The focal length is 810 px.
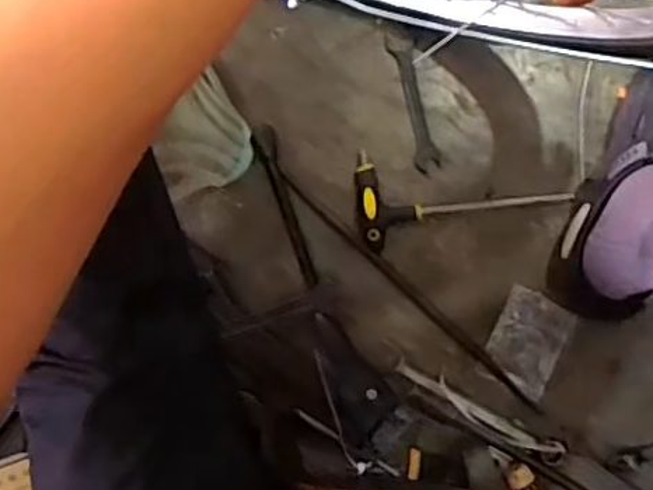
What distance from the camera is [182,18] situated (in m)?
0.165

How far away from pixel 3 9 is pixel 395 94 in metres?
0.685

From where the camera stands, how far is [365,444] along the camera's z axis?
78.9 cm

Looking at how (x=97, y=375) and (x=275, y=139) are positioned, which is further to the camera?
(x=275, y=139)

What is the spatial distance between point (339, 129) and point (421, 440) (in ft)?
1.049

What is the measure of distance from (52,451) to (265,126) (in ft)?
1.411

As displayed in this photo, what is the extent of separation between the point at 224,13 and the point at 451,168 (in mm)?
663

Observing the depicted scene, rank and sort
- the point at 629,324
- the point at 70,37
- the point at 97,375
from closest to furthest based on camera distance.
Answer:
the point at 70,37, the point at 97,375, the point at 629,324

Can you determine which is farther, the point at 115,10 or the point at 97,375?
the point at 97,375

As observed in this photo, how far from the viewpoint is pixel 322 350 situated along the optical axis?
2.612ft

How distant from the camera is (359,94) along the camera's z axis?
2.704 ft

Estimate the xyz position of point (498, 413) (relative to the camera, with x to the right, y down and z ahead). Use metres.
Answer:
(0.167, 0.165, 0.811)

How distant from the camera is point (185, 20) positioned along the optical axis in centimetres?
16.6

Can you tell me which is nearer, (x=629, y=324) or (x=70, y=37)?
(x=70, y=37)

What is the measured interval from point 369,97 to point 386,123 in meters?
0.032

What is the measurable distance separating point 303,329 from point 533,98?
1.067 feet

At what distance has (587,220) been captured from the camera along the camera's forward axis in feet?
2.567

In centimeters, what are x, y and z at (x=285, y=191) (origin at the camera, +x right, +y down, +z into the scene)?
(-4.1, -5.4, 81.0)

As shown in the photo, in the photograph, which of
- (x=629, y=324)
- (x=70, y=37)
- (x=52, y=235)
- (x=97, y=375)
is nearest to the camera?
(x=70, y=37)

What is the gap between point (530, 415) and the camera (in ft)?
2.674

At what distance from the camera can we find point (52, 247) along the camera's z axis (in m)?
0.191

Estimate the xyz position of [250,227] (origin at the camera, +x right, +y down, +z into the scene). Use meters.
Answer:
(-0.076, -0.018, 0.809)

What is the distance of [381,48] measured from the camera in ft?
2.694
